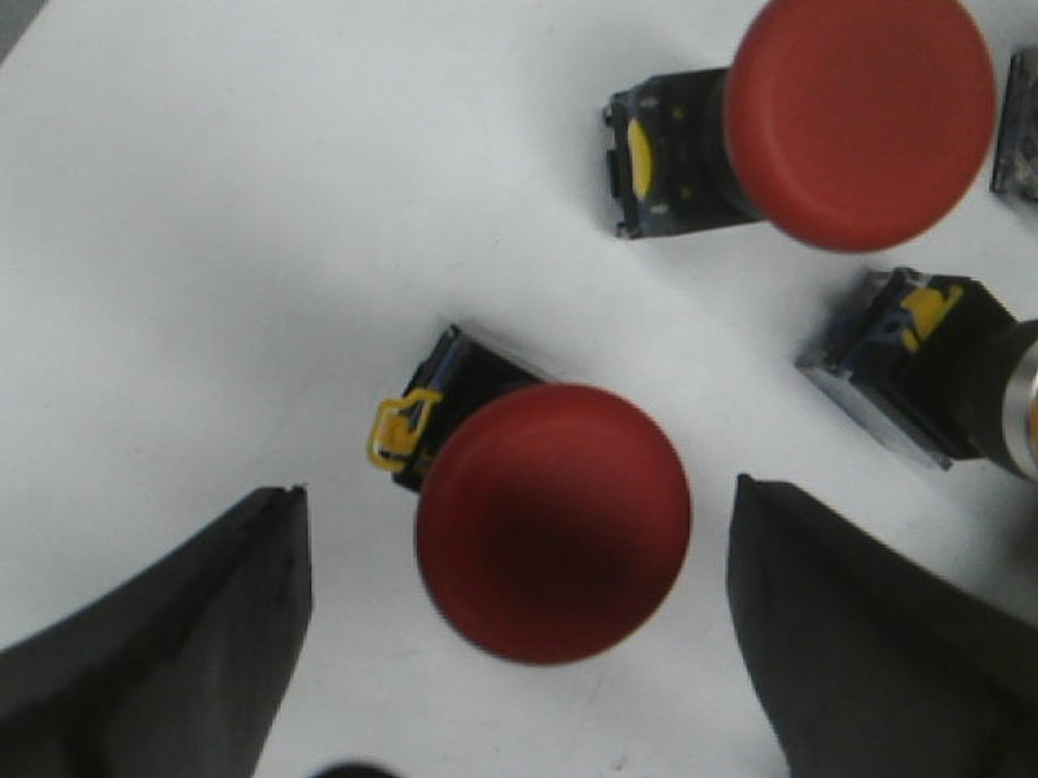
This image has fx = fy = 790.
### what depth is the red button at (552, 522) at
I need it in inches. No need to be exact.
4 inches.

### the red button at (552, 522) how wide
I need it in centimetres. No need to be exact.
Somewhere near 4 centimetres.

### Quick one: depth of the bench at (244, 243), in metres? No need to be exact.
Somewhere near 0.17 metres.

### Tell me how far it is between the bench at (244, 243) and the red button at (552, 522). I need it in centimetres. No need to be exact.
10 centimetres or so.

